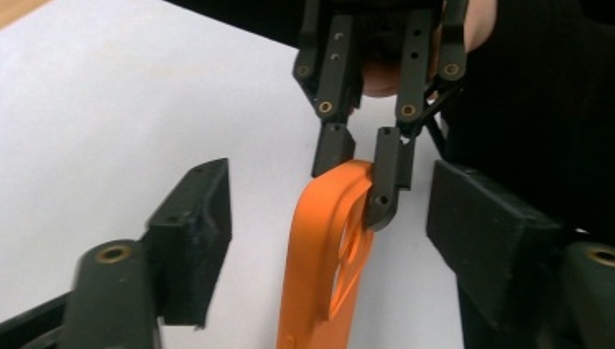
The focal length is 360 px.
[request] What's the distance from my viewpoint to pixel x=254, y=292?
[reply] about 261mm
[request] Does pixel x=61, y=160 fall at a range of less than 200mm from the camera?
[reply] nope
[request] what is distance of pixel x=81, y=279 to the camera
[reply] about 60mm
